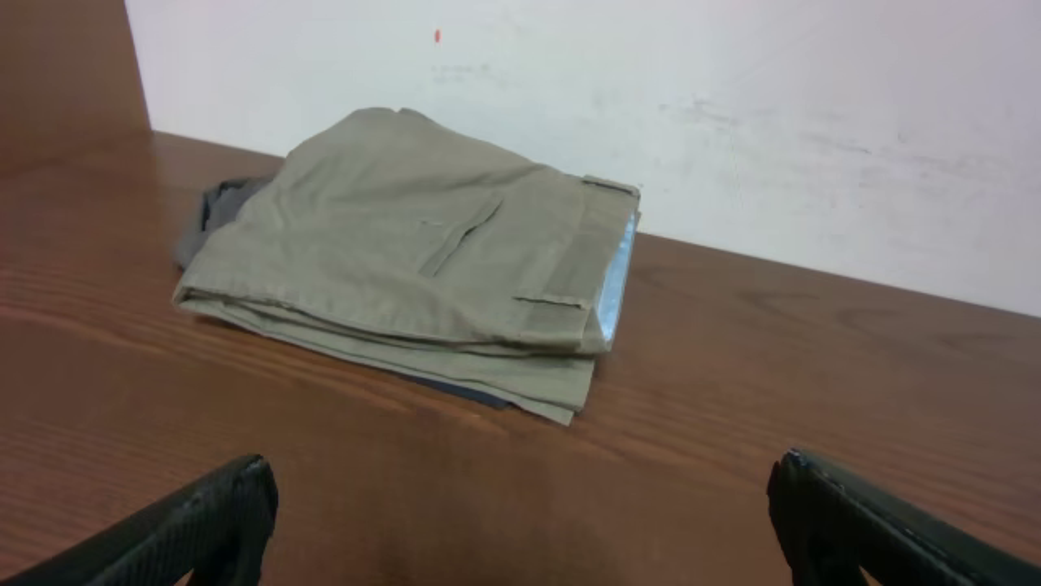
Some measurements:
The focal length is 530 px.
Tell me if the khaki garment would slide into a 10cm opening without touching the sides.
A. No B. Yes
A
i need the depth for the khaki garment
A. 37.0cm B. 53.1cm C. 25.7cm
A
